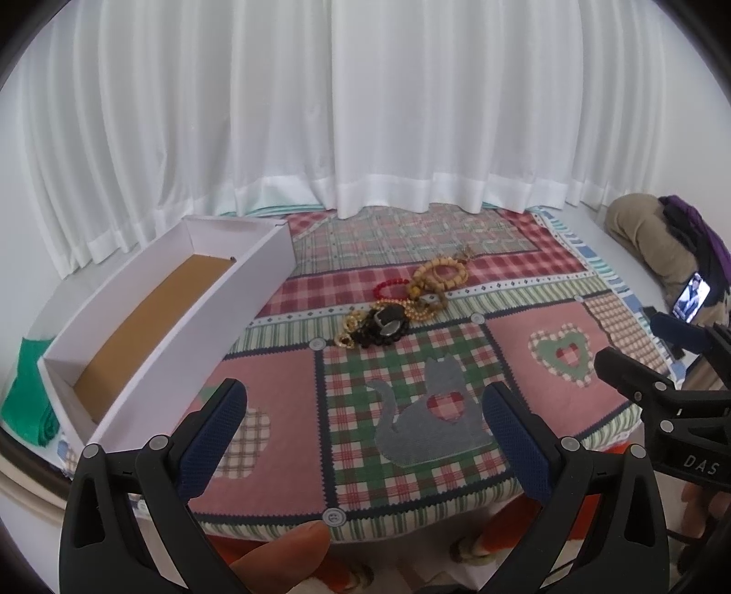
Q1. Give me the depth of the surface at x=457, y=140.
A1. 0.607m.

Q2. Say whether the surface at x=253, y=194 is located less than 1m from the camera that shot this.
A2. Yes.

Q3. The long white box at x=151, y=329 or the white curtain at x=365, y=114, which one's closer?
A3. The long white box.

